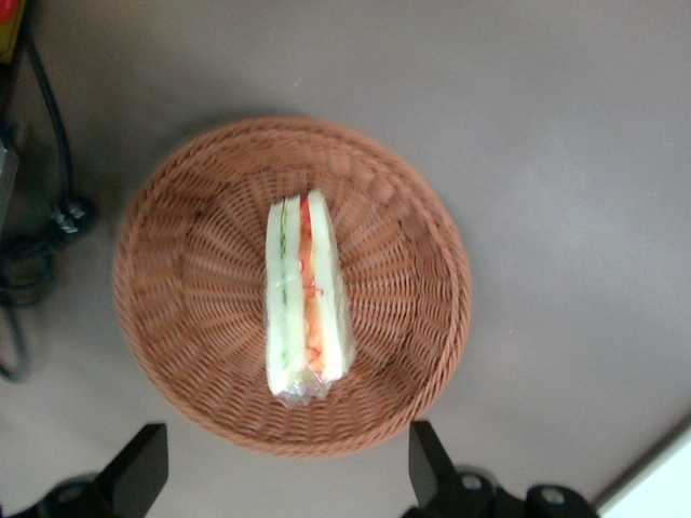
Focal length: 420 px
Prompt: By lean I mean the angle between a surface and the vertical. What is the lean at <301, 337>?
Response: 49 deg

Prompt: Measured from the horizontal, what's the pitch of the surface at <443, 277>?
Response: 58 deg

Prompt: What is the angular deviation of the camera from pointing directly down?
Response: 15 deg

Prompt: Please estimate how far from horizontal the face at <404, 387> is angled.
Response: 53 deg

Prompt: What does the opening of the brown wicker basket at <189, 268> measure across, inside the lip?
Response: 270 millimeters

